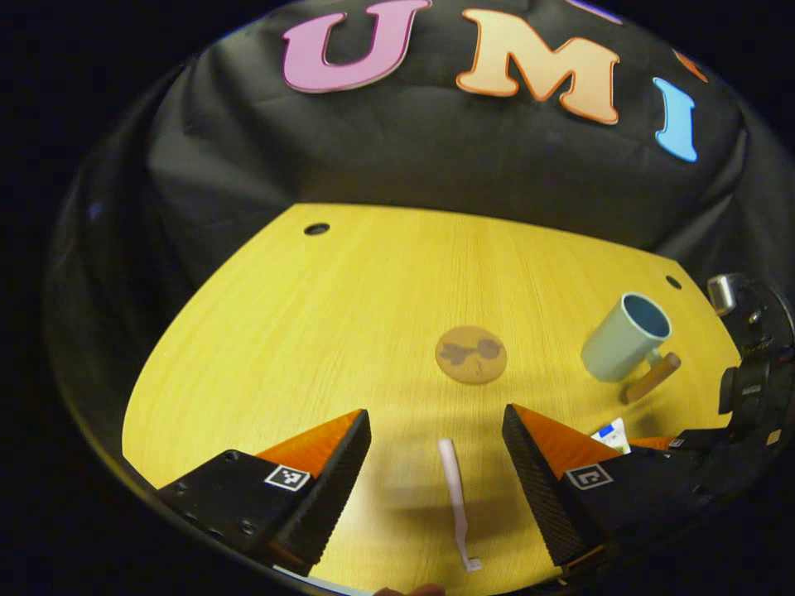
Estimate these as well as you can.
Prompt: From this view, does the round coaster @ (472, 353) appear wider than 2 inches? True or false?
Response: True.

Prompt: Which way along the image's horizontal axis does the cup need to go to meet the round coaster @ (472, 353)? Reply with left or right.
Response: Left.

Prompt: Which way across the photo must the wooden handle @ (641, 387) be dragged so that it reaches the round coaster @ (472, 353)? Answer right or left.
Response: Left.

